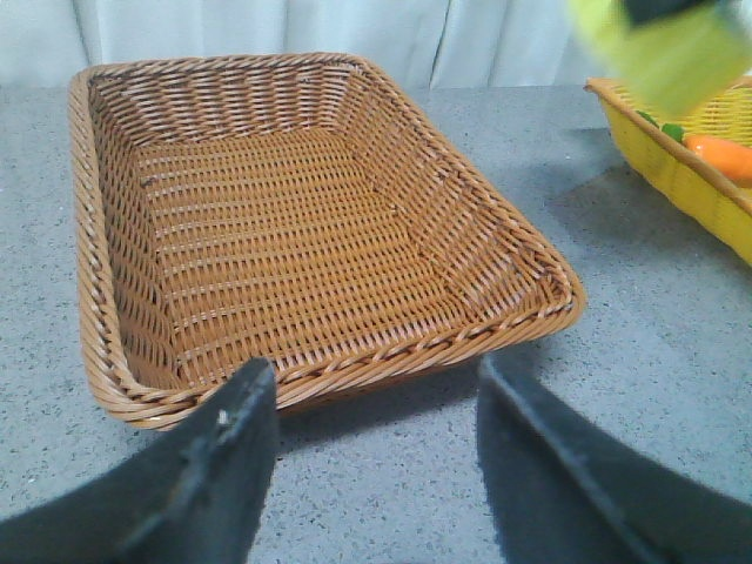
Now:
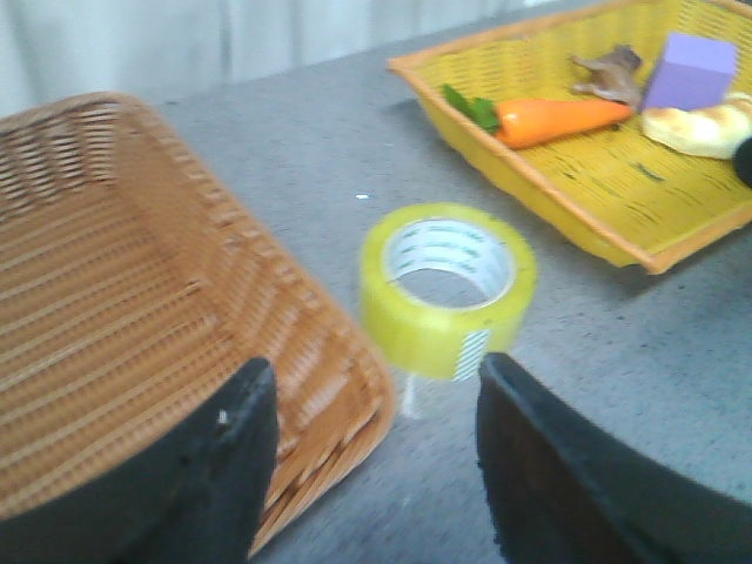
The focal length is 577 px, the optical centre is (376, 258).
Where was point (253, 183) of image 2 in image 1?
hidden
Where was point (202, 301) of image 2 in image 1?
[398, 222]
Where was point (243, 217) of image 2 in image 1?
[454, 156]
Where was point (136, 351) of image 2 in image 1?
[342, 243]
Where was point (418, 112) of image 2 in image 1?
[599, 138]
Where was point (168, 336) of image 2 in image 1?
[368, 239]
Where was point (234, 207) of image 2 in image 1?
[447, 148]
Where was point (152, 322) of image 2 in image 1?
[356, 227]
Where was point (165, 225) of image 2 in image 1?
[375, 162]
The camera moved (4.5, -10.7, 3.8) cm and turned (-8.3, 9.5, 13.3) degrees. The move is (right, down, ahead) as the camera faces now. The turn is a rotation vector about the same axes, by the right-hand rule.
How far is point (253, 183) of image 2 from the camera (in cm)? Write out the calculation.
In image 1: hidden, so can't triangulate
Depth ≈ 47.7 cm
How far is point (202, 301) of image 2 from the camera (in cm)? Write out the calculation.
In image 1: (398, 222)
Lens distortion: small
Corrected for the turn = (398, 222) rotated by (8.3, -9.5, -13.3) degrees = (283, 144)
Parallax in y = 144 - 301 = -157 px
Pixels from centre = 144 - 258 = -114 px
Depth = (focal length * move down - pixels from centre * move ahead) / parallax = (577 * (-10.7) - (-114) * 3.8) / (-157) = (-6173.9 - (-433.2)) / (-157) = -5740.7 / (-157) = 36.6 cm
